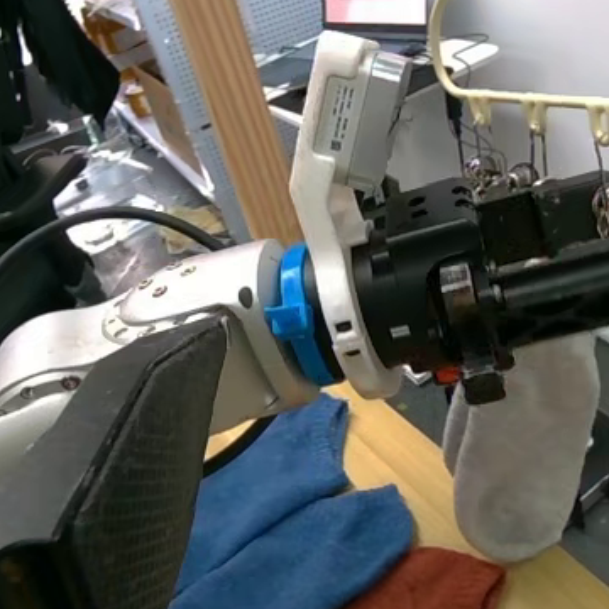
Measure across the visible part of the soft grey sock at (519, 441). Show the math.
Real size ≈ 7.2 cm
Edges: (447, 426), (584, 456)
Size in the image = √((584 − 447)² + (456 − 426)²) = 140 px
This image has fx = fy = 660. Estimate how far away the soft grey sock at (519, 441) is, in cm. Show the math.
Depth = focal length × real size ÷ size in the image = 660 × 7.2 ÷ 140 = 33.9 cm
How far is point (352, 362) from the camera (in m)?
0.211
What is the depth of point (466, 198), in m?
0.221
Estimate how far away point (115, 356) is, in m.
0.084
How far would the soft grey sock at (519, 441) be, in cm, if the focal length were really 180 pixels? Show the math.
Depth = focal length × real size ÷ size in the image = 180 × 7.2 ÷ 140 = 9.3 cm
